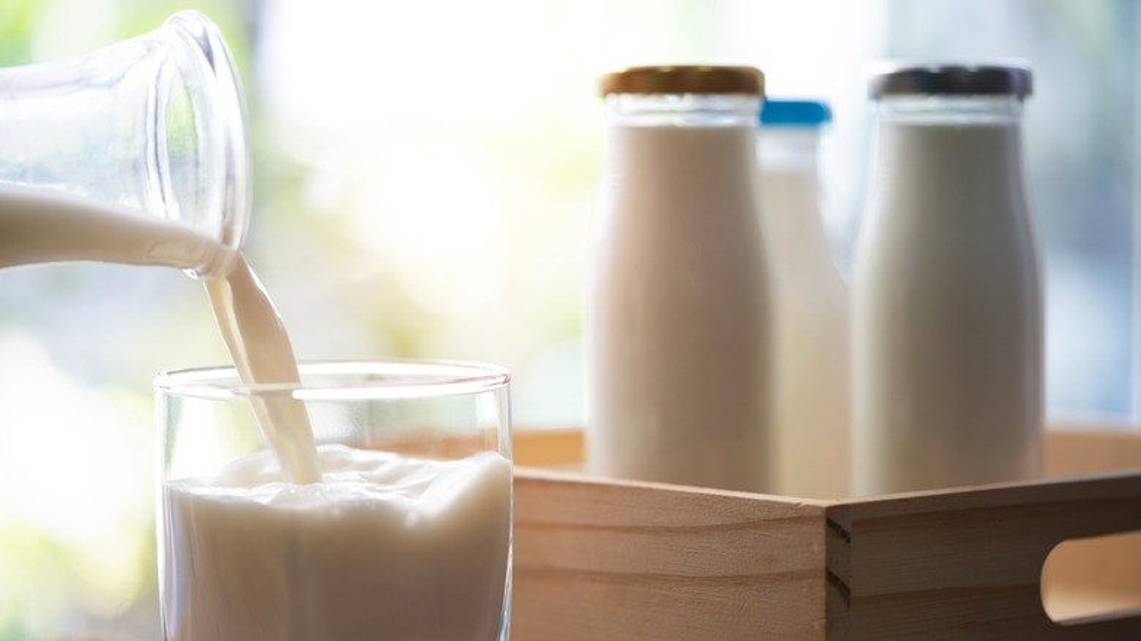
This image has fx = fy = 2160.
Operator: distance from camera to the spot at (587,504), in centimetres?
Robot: The camera is 59.0 centimetres from the spot at (587,504).
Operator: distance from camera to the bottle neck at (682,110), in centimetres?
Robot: The camera is 61.6 centimetres from the bottle neck at (682,110).
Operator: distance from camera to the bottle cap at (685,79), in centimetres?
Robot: The camera is 60.5 centimetres from the bottle cap at (685,79).
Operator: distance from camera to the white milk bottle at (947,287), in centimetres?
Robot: The camera is 62.8 centimetres from the white milk bottle at (947,287).
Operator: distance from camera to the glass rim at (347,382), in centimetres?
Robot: The camera is 57.3 centimetres from the glass rim at (347,382).
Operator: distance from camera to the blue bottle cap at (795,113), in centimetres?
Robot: The camera is 67.8 centimetres from the blue bottle cap at (795,113).
